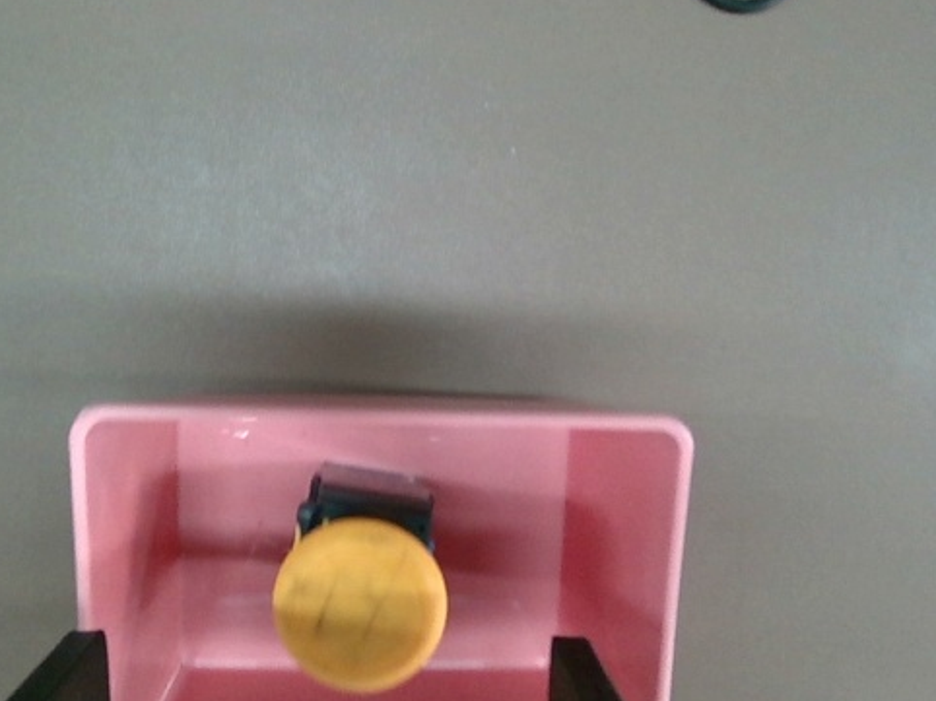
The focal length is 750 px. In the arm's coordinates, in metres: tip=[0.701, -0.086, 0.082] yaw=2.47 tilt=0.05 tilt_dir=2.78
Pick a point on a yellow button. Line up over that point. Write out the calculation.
Yellow button: pixel (362, 602)
Going straight down, the gripper lands at: (336, 654)
Gap right in the image ≈ 0.006 m
Gap up in the image ≈ 0.012 m
Image right, in the arm's axes = (cos(yaw), sin(yaw)) = (cos(2.47), sin(2.47)) = (-0.783, 0.622)
Image up, in the arm's axes = (-sin(yaw), cos(yaw)) = (-0.622, -0.783)
Move = gap right × image right + gap up × image up = 0.006 × (-0.783, 0.622) + 0.012 × (-0.622, -0.783) = (-0.012, -0.006) m
New position = tip + move = (0.701, -0.086) + (-0.012, -0.006) = (0.689, -0.092) m
Distance to move = √((-0.012)² + (-0.006)²) = 0.013 m
Lined up already (within 0.02 m)? 0.013 < 0.02, so yes
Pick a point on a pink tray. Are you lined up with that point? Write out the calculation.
Pink tray: pixel (560, 519)
Going straight down, the gripper lands at: (336, 654)
Gap right in the image ≈ 0.074 m
Gap up in the image ≈ 0.004 m
Image right, in the arm's axes = (cos(yaw), sin(yaw)) = (cos(2.47), sin(2.47)) = (-0.783, 0.622)
Image up, in the arm's axes = (-sin(yaw), cos(yaw)) = (-0.622, -0.783)
Move = gap right × image right + gap up × image up = 0.074 × (-0.783, 0.622) + 0.004 × (-0.622, -0.783) = (-0.060, 0.043) m
New position = tip + move = (0.701, -0.086) + (-0.060, 0.043) = (0.641, -0.043) m
Distance to move = √((-0.060)² + 0.043²) = 0.074 m
Lined up (within 0.02 m)? 0.074 ≥ 0.02, so no
